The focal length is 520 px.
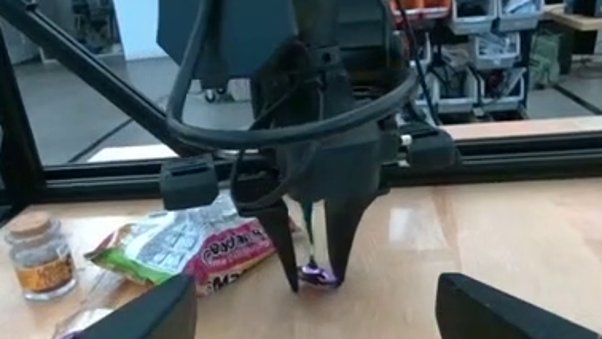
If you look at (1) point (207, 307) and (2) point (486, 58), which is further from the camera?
(2) point (486, 58)

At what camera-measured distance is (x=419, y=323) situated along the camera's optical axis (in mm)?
307

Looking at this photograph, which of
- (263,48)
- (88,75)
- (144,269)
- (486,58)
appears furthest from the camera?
(486,58)

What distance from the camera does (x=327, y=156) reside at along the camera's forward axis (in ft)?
0.840

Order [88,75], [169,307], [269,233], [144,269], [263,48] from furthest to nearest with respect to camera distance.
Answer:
[88,75], [144,269], [269,233], [263,48], [169,307]

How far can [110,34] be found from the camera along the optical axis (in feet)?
16.122

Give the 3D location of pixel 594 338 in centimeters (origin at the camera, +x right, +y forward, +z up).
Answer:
(4.2, 7.5, -2.4)

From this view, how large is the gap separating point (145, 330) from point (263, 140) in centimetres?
16.6

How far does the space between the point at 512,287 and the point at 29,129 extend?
0.477 metres

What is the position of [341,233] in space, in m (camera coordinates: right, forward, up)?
(0.025, 0.335, -0.042)

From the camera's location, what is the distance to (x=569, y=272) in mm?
343

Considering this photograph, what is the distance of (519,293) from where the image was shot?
1.073ft

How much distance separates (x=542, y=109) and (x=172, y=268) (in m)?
3.366

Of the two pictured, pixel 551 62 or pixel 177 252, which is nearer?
pixel 177 252

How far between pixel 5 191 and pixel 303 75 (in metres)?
0.405

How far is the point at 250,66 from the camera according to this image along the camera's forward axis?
217 mm

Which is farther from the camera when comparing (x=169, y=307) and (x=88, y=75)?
(x=88, y=75)

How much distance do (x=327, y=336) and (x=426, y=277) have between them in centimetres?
8.9

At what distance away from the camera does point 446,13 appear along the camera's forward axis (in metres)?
1.978

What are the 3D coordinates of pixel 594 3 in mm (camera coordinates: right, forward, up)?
(1014, 1892, 571)

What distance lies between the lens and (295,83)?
286mm

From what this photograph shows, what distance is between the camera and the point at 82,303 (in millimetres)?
354

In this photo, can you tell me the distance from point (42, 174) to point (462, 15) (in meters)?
1.768
